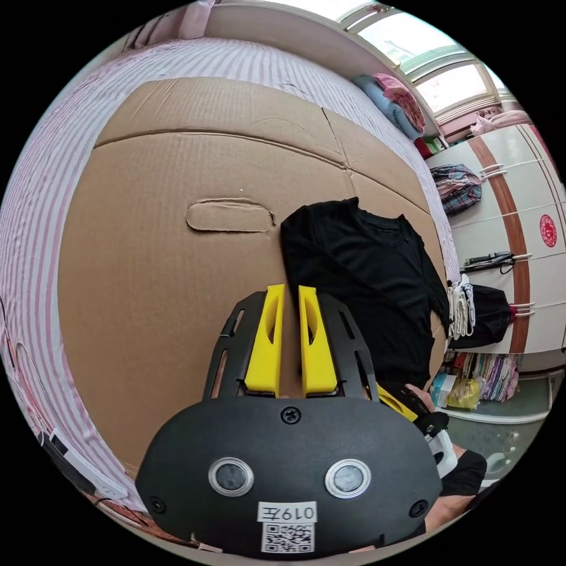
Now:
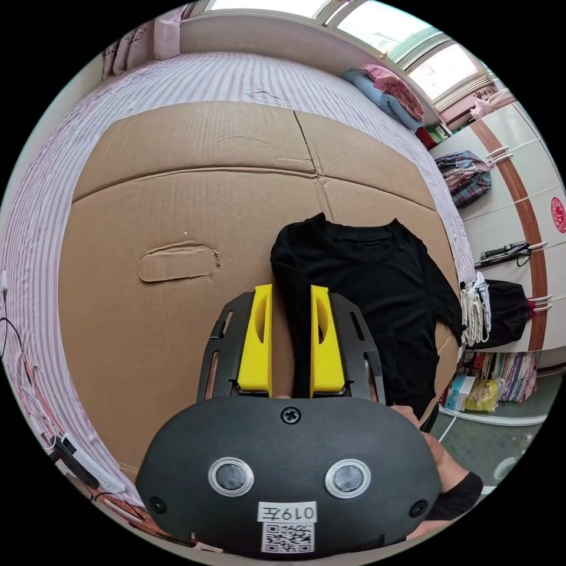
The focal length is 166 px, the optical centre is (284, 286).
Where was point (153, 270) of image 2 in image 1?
[205, 219]
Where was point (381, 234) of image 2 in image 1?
[392, 225]
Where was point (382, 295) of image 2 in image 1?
[394, 275]
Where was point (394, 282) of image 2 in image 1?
[402, 266]
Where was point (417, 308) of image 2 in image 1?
[417, 292]
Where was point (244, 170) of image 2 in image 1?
[290, 149]
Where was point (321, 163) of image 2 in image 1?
[347, 158]
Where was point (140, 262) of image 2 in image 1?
[189, 209]
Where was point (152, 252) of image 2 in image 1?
[205, 202]
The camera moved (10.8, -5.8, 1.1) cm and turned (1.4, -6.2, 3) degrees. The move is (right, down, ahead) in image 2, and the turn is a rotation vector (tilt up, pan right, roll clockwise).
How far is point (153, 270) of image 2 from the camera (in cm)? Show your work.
In image 1: (205, 219)
Lens distortion: too large to triangulate
Depth ≈ 20.5 cm
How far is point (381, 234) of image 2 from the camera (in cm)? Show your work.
In image 1: (392, 225)
Lens distortion: too large to triangulate
Depth ≈ 37.3 cm
